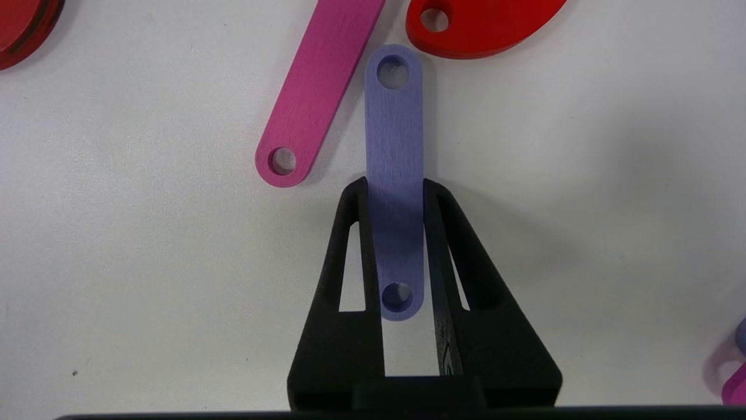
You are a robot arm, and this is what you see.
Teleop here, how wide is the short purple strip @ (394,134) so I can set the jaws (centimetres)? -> 1.7 centimetres
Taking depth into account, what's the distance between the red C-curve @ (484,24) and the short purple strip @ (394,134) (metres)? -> 0.044 metres
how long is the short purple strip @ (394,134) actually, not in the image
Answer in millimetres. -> 86 millimetres
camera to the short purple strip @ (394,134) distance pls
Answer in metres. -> 0.112 metres
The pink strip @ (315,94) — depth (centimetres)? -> 11.7 centimetres
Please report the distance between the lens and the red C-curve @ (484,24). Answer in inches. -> 4.5 inches
